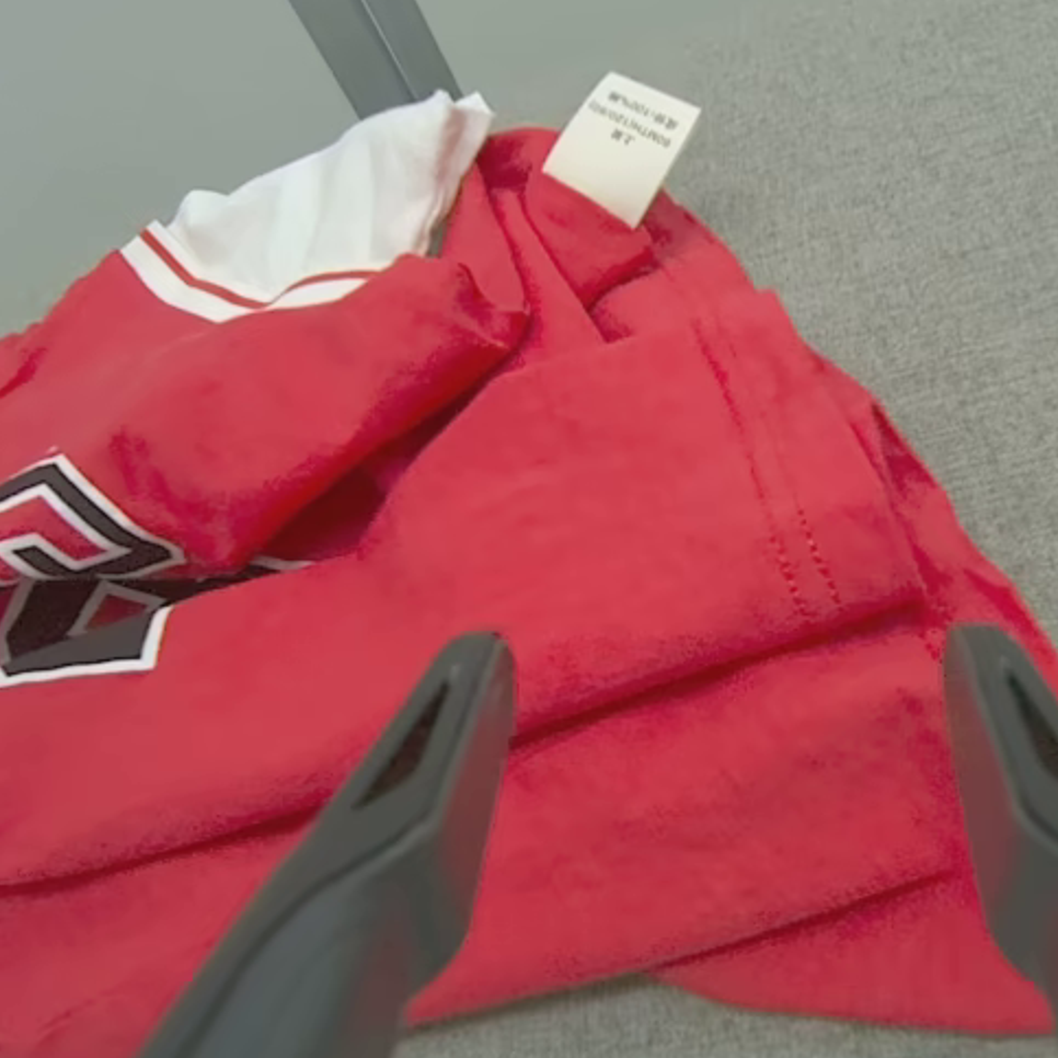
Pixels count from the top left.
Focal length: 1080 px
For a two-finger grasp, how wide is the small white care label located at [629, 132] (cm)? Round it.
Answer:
I'd say 3 centimeters.
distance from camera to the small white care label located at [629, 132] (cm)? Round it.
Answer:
It's roughly 25 centimeters from the lens.
